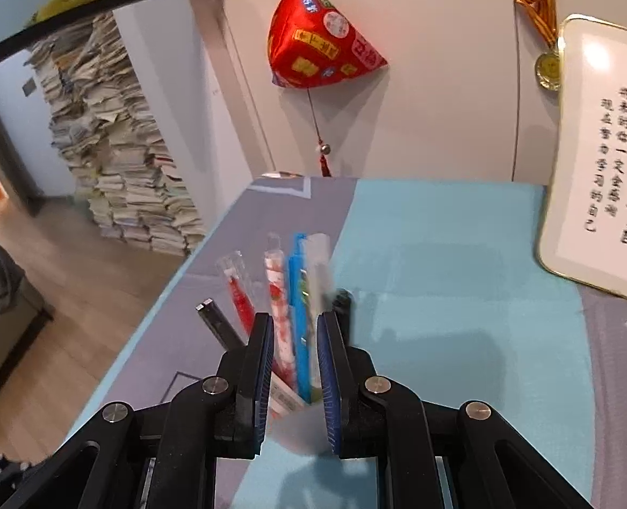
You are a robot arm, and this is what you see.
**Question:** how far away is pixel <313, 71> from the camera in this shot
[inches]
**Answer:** The camera is 16.9 inches from pixel <313, 71>.

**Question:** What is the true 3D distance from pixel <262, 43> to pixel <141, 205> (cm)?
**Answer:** Estimated: 85.5 centimetres.

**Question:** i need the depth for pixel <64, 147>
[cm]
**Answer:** Depth: 109.4 centimetres.

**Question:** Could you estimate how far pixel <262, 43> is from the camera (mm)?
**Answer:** 531 millimetres.

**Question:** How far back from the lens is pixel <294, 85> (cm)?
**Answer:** I'd say 49.2 centimetres.

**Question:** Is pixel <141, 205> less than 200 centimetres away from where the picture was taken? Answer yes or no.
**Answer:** yes

